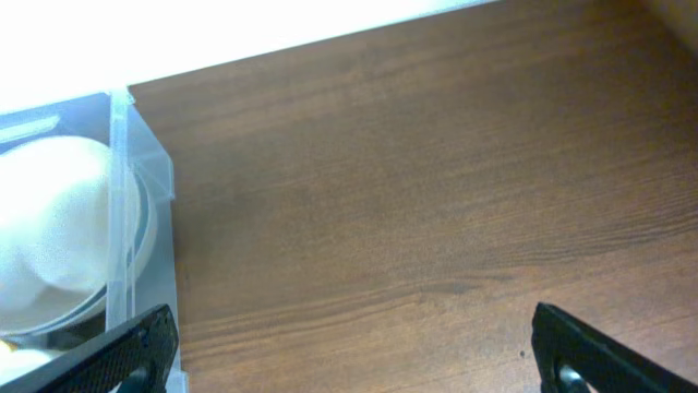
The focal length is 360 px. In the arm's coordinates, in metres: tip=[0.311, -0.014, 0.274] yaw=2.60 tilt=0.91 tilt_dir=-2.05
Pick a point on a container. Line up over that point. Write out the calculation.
Container: at (98, 116)
Where the gripper would land: (367, 364)
Error right in the picture: about -0.299 m
Error up in the picture: about 0.248 m
Picture right, in the arm's axes = (cos(yaw), sin(yaw)) = (cos(2.60), sin(2.60)) = (-0.857, 0.516)
Picture up, in the arm's axes = (-sin(yaw), cos(yaw)) = (-0.516, -0.857)
Move = error right * picture right + error up * picture up = -0.299 * (-0.857, 0.516) + 0.248 * (-0.516, -0.857) = (0.128, -0.367) m
Target = tip + move = (0.311, -0.014) + (0.128, -0.367) = (0.439, -0.381) m
Length of the move = sqrt(0.128^2 + (-0.367)^2) = 0.389 m
Lined up to begin with (within 0.02 m)? 0.389 >= 0.02, so no
